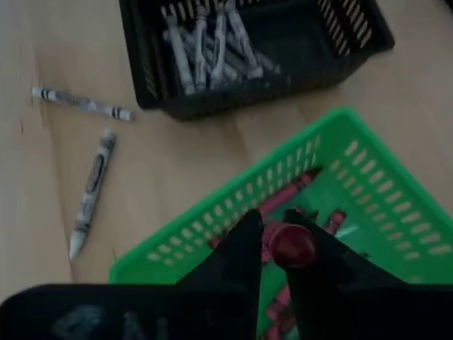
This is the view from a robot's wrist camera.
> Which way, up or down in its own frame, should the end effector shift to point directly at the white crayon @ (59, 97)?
Move the gripper up.
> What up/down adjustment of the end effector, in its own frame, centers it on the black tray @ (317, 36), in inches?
You'd move 2.9 inches up.
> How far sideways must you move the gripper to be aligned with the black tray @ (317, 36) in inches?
That's 1.9 inches to the right.
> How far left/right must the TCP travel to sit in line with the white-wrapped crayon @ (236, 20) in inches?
Estimate: 0.7 inches to the left.
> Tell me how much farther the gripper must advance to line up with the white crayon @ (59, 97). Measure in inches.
The white crayon @ (59, 97) is 5.6 inches ahead.
